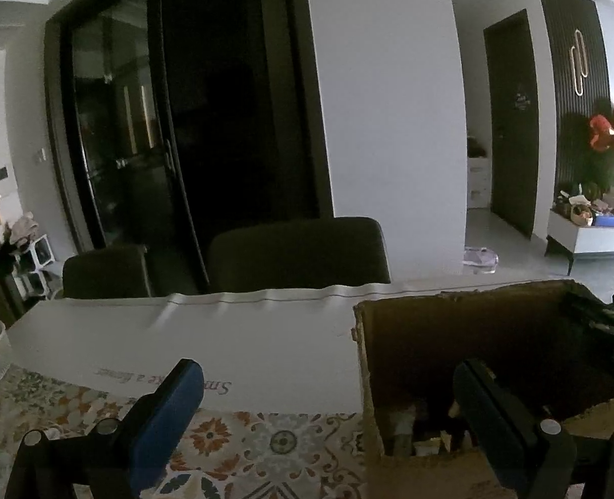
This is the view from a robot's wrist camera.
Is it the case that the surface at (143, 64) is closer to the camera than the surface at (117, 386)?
no

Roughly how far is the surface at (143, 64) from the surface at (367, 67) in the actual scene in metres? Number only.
1.10

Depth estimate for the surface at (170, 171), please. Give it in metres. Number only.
1.42

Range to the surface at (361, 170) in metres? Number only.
1.24

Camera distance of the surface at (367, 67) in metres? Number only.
1.07

